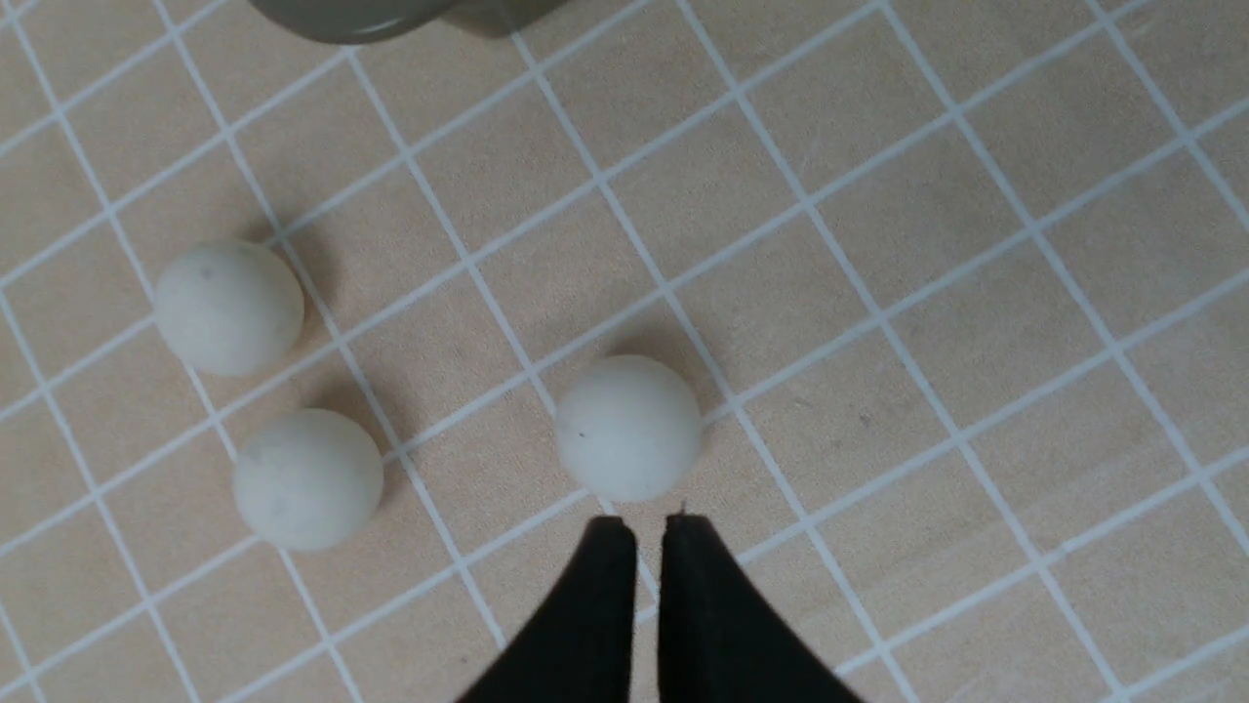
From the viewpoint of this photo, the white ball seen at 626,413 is 22.2 cm away.
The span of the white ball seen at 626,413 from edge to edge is 3.7 cm.
